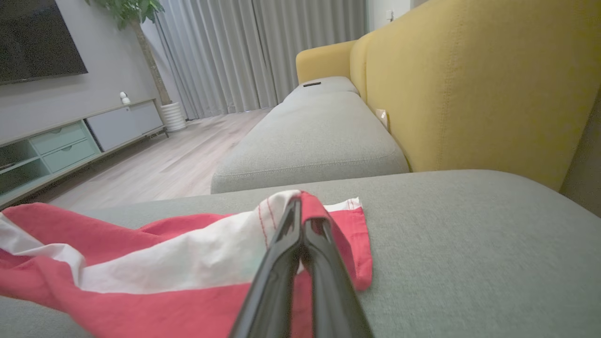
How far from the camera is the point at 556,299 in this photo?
0.18 meters

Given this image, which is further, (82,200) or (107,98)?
(107,98)

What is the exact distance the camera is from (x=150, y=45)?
319.8 centimetres

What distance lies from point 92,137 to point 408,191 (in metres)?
2.70

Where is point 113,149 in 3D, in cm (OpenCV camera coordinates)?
(-183.7, -37.4, 222.1)

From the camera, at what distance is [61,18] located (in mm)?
2025

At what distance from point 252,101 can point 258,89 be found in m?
0.23

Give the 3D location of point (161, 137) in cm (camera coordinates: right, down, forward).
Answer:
(-186.4, -67.5, 307.4)

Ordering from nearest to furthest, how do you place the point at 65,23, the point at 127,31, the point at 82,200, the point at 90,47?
1. the point at 82,200
2. the point at 65,23
3. the point at 90,47
4. the point at 127,31

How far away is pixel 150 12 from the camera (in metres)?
2.72

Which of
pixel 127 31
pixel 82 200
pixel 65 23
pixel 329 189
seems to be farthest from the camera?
pixel 127 31

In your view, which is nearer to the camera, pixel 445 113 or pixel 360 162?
pixel 445 113

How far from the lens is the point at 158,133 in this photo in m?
3.19

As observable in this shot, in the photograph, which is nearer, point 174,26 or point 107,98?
point 107,98

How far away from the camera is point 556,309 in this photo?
172 millimetres

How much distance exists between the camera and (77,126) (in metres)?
1.92

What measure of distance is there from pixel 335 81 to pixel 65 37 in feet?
8.58

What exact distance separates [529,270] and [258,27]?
155.99 inches

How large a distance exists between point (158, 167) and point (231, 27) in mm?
2551

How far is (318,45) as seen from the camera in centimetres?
329.4

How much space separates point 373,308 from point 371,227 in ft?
0.35

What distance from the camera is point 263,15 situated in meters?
3.19

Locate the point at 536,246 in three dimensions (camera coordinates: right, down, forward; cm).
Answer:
(24.4, 6.0, 22.9)
